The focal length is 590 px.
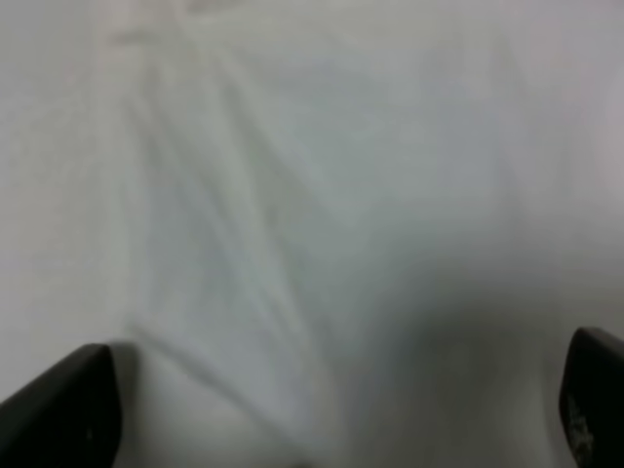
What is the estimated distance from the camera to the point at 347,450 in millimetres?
131

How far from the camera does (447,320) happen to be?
142 mm

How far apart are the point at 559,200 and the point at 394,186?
0.046m

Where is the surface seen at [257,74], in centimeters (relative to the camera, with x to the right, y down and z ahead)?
(-1.2, -3.5, 13.3)

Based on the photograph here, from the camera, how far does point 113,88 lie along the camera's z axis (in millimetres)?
125

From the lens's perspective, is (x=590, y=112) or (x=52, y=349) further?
(x=590, y=112)

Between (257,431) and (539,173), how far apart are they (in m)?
0.094

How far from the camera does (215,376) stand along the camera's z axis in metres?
0.126

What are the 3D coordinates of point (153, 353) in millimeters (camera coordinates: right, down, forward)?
(-32, 25, 123)

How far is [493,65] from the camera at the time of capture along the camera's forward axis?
0.495ft

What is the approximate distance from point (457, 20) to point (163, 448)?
0.396ft

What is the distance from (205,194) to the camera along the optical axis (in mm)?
128

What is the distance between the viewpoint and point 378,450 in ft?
0.437

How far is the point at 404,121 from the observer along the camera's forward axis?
0.142 m

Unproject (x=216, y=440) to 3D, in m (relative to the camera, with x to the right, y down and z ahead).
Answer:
(-0.020, 0.044, 0.125)

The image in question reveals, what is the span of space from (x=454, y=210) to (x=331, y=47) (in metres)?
0.049

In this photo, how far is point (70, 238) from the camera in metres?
0.119

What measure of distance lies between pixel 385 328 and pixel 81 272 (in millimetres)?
67
